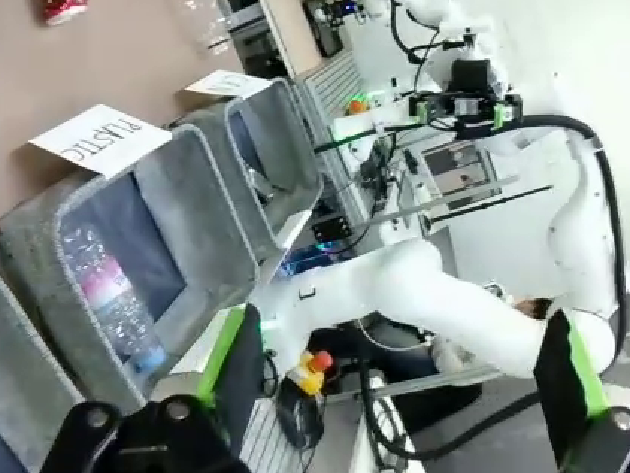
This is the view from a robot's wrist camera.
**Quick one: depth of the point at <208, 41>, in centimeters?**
89.8 cm

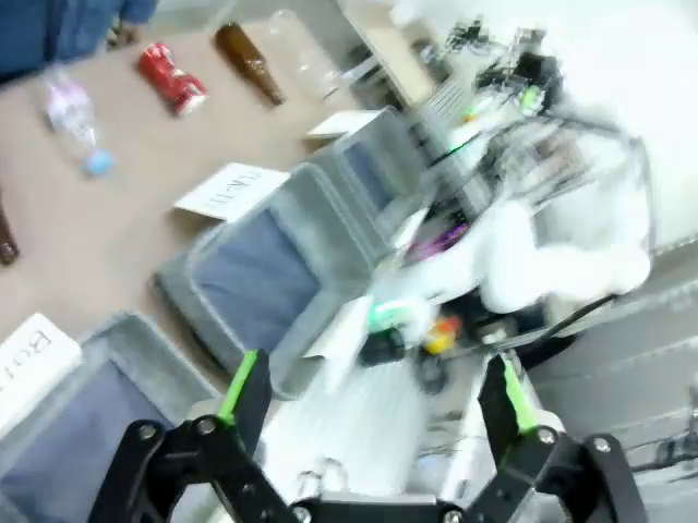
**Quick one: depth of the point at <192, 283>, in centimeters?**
38.7 cm

